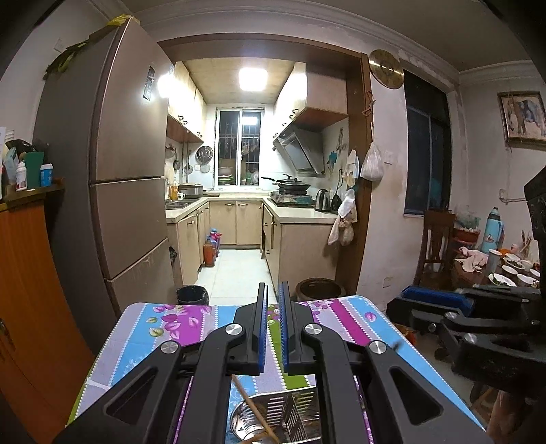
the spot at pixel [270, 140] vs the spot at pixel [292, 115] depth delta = 4.8 ft
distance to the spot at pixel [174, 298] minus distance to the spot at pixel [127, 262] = 1.7 ft
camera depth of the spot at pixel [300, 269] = 5.7 ft
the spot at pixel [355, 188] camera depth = 4.7 ft
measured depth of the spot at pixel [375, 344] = 0.2 ft
